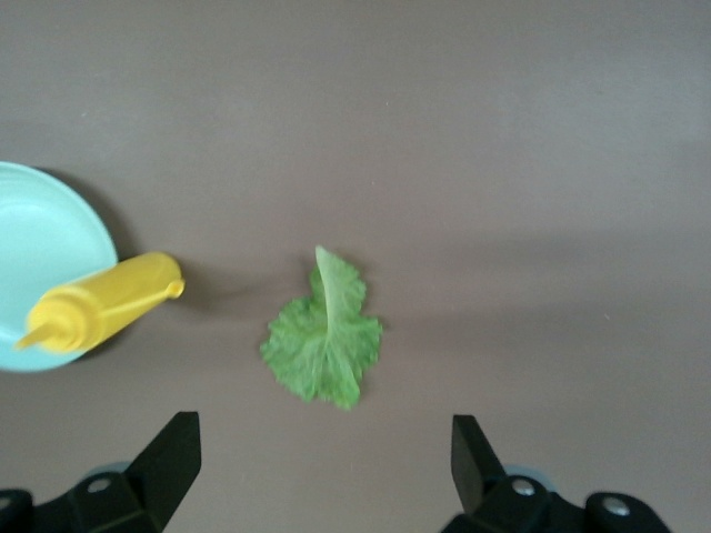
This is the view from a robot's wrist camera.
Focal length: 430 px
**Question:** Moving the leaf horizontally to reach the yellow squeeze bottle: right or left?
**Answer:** Left.

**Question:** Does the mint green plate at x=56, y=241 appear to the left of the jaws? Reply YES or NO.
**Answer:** YES.

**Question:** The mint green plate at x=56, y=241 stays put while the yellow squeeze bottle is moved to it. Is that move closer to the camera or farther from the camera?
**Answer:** Farther.

